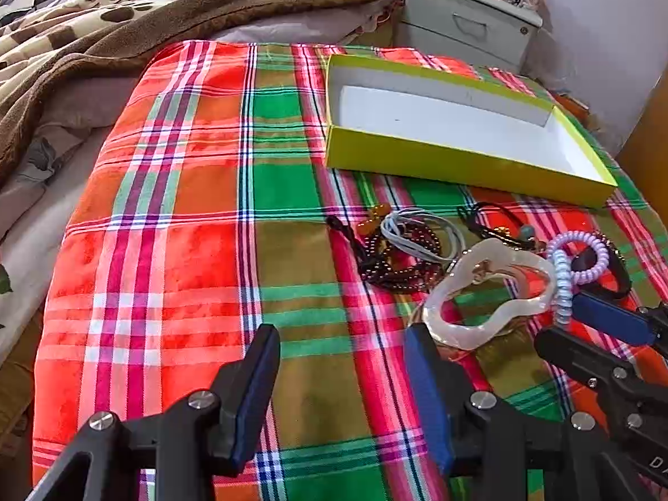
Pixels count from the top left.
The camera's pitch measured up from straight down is 38 degrees.
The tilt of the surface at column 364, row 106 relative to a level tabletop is 1 degree.
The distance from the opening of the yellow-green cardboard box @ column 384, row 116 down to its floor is 30 millimeters.
